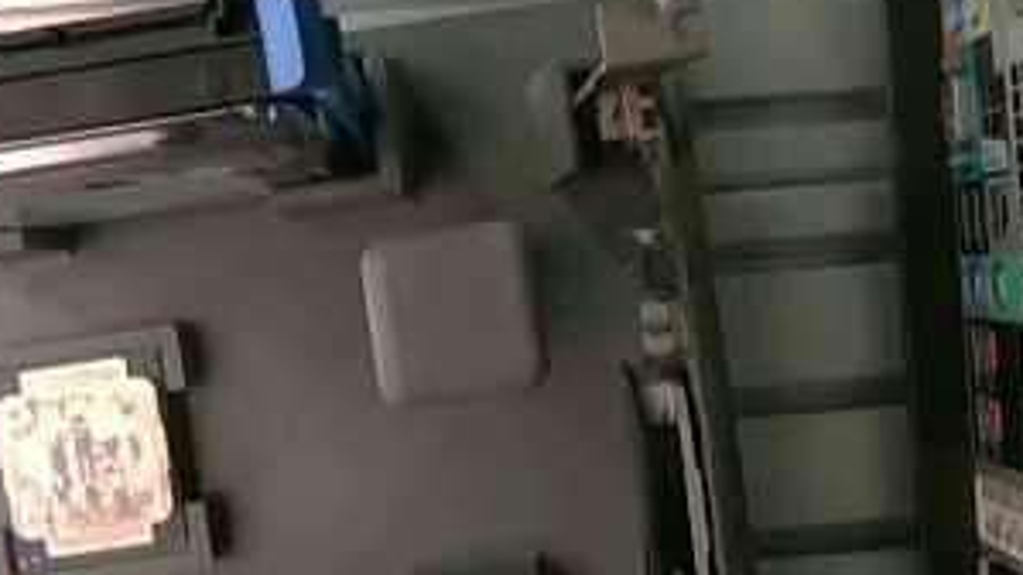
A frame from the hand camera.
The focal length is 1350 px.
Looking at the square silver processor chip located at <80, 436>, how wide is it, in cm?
4cm.
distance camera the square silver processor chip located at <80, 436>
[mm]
350mm.
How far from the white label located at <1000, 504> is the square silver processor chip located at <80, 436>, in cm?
24cm.
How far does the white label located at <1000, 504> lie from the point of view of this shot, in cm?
34cm.
